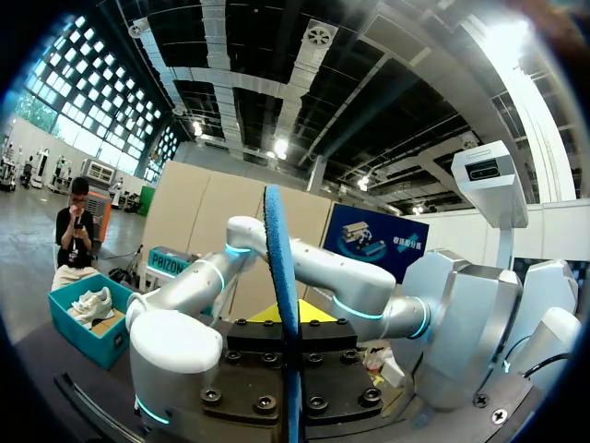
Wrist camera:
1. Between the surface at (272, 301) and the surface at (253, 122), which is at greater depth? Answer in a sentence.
The surface at (253, 122) is farther.
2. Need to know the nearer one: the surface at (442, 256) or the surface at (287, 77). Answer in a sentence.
Pretty sure it's the surface at (442, 256).
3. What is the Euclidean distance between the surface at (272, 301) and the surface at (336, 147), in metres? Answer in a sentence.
They're about 5.78 m apart.
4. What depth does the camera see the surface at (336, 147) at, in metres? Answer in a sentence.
The surface at (336, 147) sits about 6.33 m away.
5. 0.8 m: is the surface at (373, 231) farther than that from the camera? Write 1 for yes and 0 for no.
1
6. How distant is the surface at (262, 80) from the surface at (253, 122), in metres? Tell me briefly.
Around 2.80 m, point to point.
